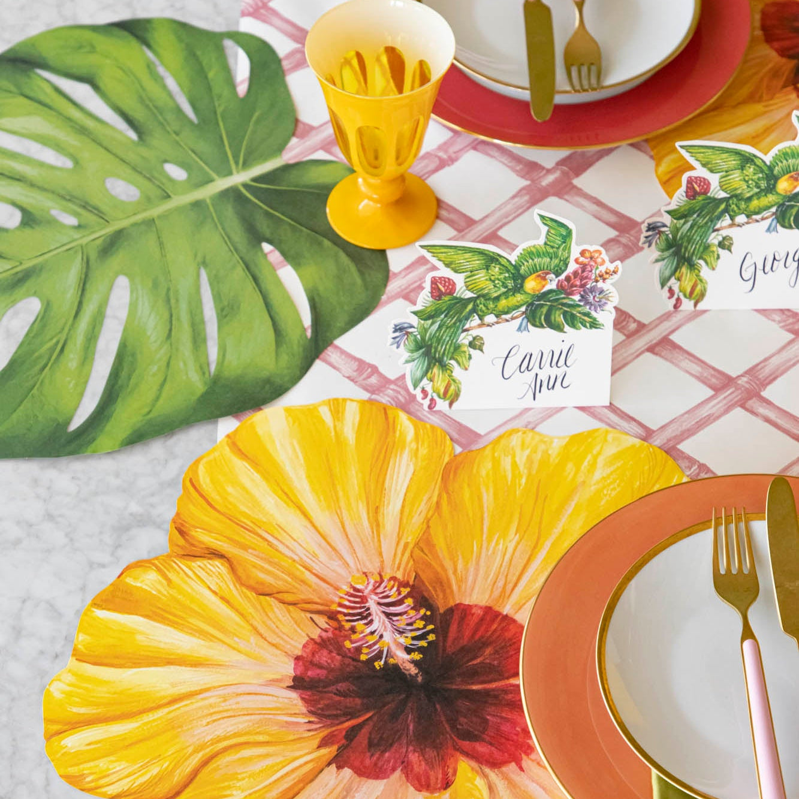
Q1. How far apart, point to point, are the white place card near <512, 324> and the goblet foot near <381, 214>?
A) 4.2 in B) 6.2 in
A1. A

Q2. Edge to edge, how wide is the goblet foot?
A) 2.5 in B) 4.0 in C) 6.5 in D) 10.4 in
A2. A

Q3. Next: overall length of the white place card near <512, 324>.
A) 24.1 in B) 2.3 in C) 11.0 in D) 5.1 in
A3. D

